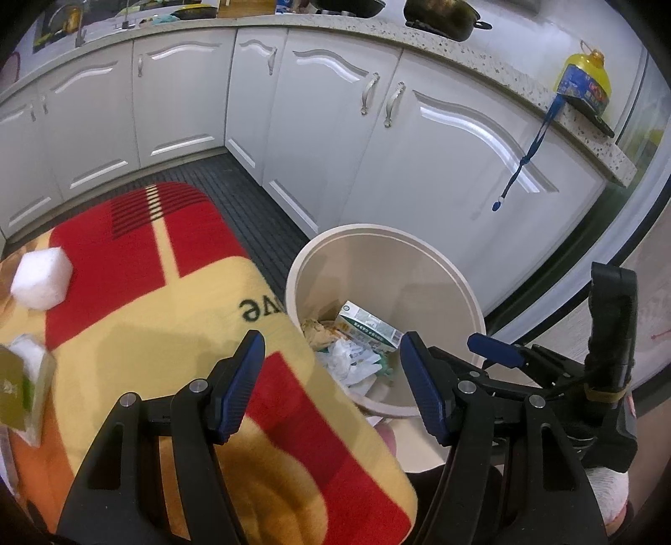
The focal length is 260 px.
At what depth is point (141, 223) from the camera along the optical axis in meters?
0.19

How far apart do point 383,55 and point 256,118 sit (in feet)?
2.04

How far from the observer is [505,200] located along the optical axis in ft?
1.16

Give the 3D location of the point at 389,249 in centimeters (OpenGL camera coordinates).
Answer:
(8.9, 3.8, -39.1)

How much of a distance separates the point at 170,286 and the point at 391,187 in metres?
0.49

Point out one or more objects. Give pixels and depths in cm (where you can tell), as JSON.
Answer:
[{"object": "yellow bottle", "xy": [585, 80]}, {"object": "blue lanyard", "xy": [524, 159], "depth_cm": 27.4}, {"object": "dark ribbed floor mat", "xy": [252, 201], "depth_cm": 100.9}, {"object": "white sponge block", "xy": [42, 283]}, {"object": "beige round bin", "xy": [457, 289], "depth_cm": 35.2}]

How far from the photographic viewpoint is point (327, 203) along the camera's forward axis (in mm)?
729

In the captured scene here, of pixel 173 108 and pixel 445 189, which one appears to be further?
pixel 173 108

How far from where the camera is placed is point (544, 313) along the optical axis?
0.28 meters

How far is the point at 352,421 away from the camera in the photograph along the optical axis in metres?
0.14

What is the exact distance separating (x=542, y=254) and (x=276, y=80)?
2.878 feet

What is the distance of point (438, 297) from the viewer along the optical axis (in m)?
0.39

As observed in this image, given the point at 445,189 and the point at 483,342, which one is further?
the point at 445,189

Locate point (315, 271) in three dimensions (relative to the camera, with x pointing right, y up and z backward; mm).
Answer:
(-23, 4, -349)

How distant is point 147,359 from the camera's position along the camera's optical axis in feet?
0.41

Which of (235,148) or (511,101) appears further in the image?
(235,148)

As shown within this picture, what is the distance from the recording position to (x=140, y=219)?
0.623 feet

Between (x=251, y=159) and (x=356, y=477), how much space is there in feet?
3.71
